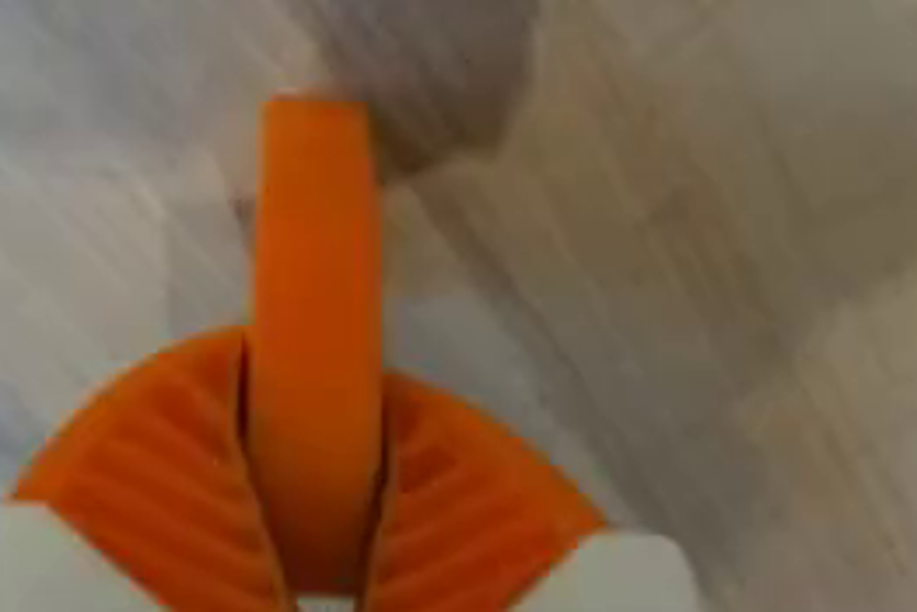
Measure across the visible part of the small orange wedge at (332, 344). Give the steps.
Physical span ≈ 2.0 cm
Edges: (246, 344), (383, 344)
Apparent span = 383 − 246 = 137 px
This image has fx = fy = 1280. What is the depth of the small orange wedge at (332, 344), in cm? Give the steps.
Distance = focal length × physical span ÷ apparent span = 1280 × 2.0 ÷ 137 = 18.7 cm
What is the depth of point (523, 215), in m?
0.245
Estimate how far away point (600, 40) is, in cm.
22.6
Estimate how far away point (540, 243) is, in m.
0.247
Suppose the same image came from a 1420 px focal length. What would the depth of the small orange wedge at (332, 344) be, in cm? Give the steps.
Distance = focal length × physical span ÷ apparent span = 1420 × 2.0 ÷ 137 = 20.7 cm
